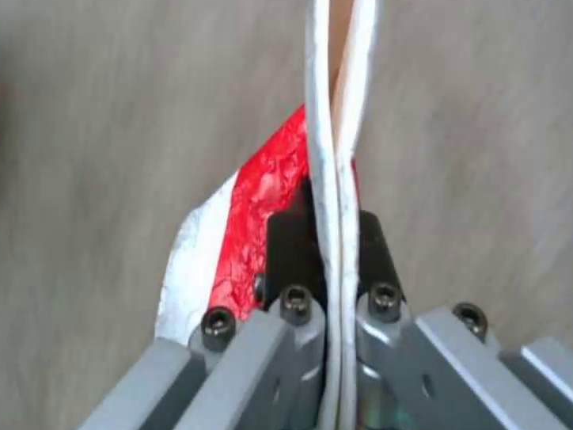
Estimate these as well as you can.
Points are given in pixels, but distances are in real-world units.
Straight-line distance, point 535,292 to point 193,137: 26.8 cm.
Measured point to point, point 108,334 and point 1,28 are 27.3 cm apart.
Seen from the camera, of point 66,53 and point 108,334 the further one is point 66,53.
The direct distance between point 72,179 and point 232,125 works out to 13.1 cm.
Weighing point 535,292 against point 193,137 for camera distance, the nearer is point 535,292.
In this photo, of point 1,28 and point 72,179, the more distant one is point 1,28.
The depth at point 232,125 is 32.0 cm.
